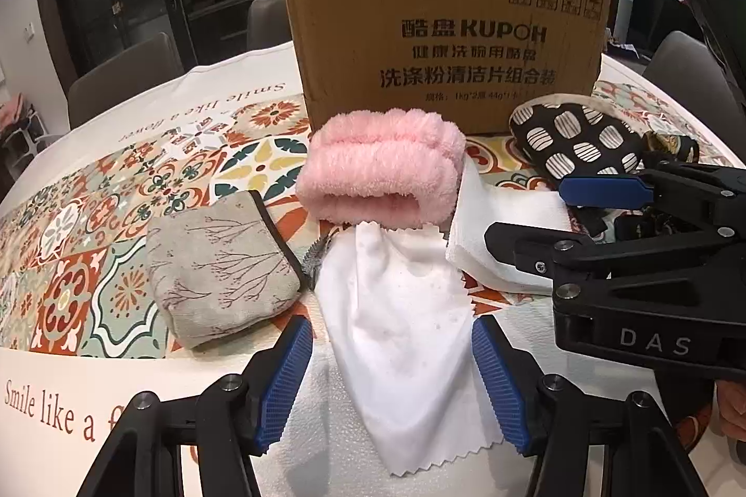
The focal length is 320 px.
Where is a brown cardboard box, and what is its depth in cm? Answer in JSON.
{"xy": [466, 31], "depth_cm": 17.0}
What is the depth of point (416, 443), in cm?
10.4
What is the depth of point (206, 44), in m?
2.458
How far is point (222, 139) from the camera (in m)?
0.269
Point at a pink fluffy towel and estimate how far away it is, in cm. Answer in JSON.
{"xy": [390, 170], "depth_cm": 14.9}
